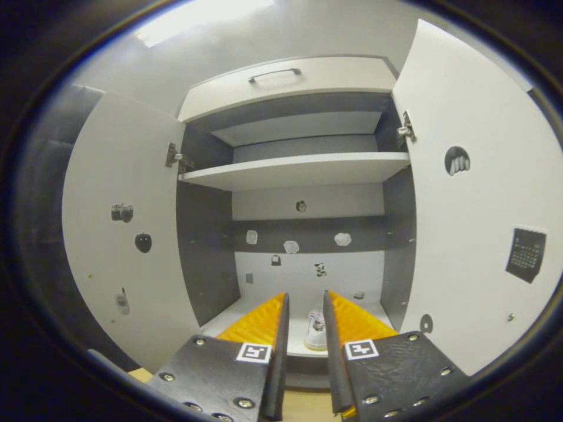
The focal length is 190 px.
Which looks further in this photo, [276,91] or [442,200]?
[276,91]

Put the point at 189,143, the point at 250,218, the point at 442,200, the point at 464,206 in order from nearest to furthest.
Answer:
1. the point at 464,206
2. the point at 442,200
3. the point at 189,143
4. the point at 250,218

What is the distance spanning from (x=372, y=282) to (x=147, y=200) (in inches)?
26.03

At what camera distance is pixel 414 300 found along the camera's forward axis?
8.65 inches

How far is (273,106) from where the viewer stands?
354 millimetres

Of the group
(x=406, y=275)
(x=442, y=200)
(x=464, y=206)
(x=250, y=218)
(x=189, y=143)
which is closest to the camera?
(x=464, y=206)

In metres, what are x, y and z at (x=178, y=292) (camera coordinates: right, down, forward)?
(-0.239, 0.204, 0.343)

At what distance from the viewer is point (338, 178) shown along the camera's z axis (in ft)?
1.505

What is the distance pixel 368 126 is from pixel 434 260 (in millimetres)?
455

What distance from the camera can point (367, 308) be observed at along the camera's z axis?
47.6cm

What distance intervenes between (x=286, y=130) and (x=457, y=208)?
491mm

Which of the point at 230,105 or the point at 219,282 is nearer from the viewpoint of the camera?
the point at 230,105

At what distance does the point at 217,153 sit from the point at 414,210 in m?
0.550

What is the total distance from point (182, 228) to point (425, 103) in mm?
527

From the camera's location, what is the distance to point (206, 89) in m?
0.365

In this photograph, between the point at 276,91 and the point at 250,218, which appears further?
the point at 250,218

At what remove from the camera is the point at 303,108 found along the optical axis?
1.198ft

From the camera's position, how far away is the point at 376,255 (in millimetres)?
519

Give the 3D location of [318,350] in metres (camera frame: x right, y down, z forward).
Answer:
(0.073, 0.368, 0.319)

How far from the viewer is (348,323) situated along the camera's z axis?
8.8cm

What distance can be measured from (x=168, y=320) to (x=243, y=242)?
399 mm

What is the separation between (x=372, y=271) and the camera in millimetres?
519

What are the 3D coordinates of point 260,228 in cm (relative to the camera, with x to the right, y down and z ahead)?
(-7.2, 6.7, 62.4)
